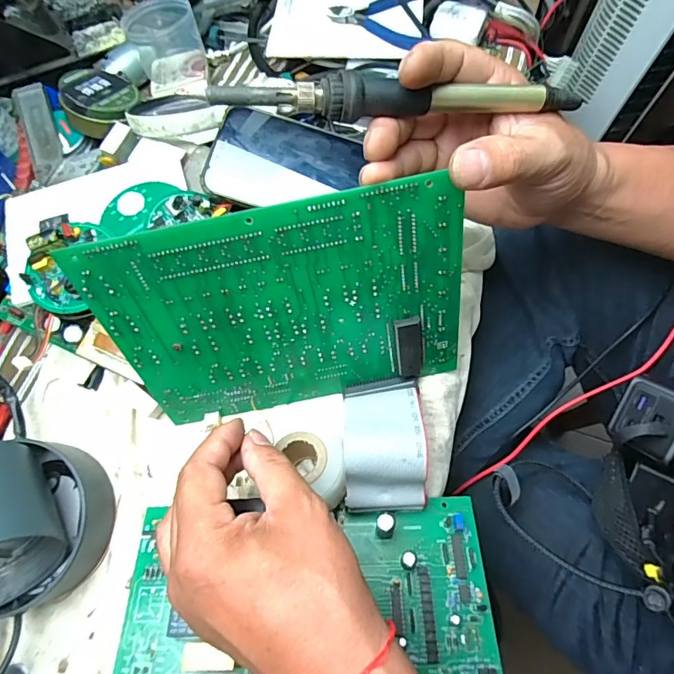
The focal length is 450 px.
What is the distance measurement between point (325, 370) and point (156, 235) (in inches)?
5.70

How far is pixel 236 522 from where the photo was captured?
0.203m

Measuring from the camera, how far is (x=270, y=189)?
479mm

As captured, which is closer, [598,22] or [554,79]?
[554,79]

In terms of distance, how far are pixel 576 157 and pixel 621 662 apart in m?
0.393

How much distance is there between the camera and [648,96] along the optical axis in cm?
62.4

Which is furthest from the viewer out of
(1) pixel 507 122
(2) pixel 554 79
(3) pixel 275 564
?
(2) pixel 554 79

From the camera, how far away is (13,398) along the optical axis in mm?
324

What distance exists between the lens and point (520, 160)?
0.219 meters

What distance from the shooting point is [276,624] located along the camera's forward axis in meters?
0.183

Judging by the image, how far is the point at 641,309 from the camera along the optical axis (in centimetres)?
38.5

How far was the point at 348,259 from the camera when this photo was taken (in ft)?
0.848

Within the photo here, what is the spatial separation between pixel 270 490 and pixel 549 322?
11.29 inches

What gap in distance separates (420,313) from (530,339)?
0.503ft

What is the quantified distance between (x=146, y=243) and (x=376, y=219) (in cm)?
12.2

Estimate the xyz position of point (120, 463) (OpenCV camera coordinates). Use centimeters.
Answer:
(-16.2, 9.4, 33.7)

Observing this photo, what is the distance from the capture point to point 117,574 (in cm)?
31.2

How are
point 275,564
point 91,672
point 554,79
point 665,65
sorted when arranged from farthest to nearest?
point 665,65 → point 554,79 → point 91,672 → point 275,564

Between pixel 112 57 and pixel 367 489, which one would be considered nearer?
pixel 367 489

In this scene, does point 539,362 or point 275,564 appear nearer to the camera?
point 275,564

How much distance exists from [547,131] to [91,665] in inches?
16.65

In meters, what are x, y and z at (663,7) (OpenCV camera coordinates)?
(0.388, -0.391, 0.536)

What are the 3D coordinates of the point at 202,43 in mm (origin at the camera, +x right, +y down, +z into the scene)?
(-131, -285, 439)
